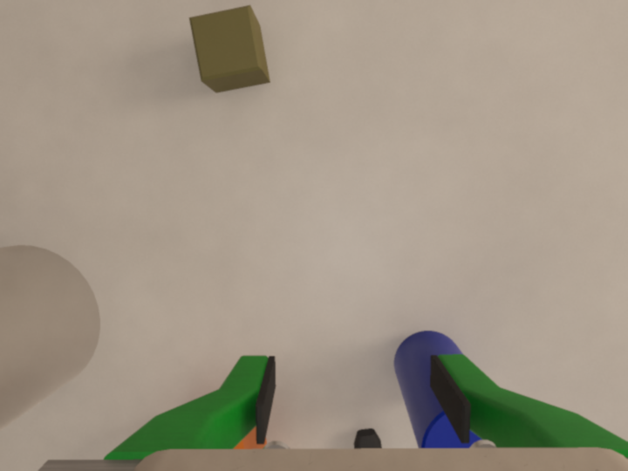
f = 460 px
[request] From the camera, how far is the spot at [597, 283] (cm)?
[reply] 23.3 centimetres
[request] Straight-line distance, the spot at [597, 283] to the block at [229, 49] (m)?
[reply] 0.212 metres
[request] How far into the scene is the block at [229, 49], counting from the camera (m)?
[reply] 0.203 metres
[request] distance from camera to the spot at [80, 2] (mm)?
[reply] 233 millimetres
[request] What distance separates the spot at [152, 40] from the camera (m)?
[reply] 0.233 metres
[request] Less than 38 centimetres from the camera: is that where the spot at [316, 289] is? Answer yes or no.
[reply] yes
